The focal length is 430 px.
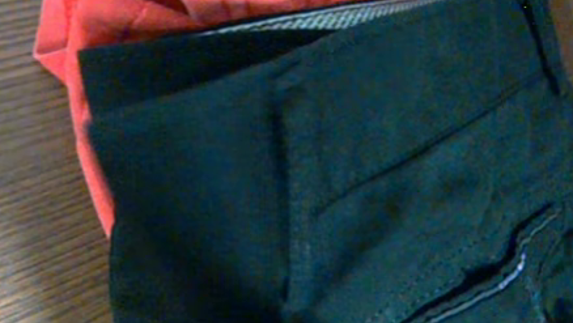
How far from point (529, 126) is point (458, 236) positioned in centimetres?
6.4

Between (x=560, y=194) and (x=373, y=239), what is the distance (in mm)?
121

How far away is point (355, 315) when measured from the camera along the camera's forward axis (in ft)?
0.425

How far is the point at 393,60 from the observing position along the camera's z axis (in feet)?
0.446

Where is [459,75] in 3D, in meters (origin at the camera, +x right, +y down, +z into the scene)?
(0.060, -0.030, 0.155)

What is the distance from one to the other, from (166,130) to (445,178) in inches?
3.70

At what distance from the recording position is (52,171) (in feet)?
0.460

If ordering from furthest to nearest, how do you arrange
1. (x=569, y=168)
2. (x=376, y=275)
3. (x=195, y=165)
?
(x=569, y=168) → (x=376, y=275) → (x=195, y=165)

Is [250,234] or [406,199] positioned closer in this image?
[250,234]

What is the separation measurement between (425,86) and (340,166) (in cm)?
4.5

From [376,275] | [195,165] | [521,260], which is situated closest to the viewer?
[195,165]

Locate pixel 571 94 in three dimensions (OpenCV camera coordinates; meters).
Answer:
(0.129, -0.030, 0.206)

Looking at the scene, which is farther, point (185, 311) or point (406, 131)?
point (406, 131)

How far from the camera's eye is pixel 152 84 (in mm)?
111

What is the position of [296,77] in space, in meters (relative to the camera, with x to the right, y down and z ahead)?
(0.002, -0.022, 0.116)

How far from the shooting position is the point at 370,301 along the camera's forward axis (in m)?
0.133

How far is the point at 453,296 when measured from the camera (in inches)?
5.97

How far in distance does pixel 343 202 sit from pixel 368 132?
0.022m

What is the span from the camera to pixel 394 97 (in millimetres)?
136

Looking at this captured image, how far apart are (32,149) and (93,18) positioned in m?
0.056

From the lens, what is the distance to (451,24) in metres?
0.154

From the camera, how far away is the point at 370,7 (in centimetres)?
13.4

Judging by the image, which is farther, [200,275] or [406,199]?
[406,199]
